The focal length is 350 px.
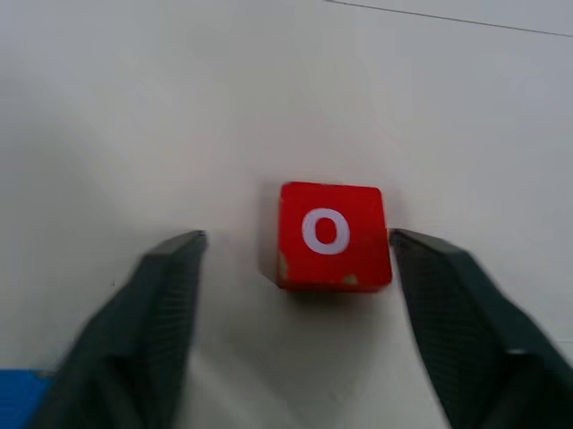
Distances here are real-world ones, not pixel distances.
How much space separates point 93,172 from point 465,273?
0.348ft

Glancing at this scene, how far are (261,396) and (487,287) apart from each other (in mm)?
58

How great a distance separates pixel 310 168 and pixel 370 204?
0.085 ft

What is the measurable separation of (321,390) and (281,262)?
34 millimetres

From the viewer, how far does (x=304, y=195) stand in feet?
0.34

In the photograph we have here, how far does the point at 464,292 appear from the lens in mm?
67

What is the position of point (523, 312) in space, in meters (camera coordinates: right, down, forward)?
(0.045, 0.018, 0.065)

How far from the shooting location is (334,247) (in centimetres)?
9.7

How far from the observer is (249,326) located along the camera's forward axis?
0.10 m

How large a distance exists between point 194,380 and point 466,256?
0.229ft

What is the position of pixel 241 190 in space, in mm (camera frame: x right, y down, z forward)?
(-13, -7, 112)

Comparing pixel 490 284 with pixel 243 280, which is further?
pixel 243 280

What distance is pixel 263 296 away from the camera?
0.10m

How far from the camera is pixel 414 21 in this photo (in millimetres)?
164

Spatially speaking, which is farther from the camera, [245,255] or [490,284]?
[245,255]

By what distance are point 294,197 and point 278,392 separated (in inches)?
2.04

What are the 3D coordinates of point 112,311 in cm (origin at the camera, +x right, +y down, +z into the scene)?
(-3.1, 1.8, 6.4)

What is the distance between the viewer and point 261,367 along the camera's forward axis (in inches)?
3.58

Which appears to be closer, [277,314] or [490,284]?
[490,284]

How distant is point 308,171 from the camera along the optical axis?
0.393 ft

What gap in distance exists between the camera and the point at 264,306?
99 millimetres
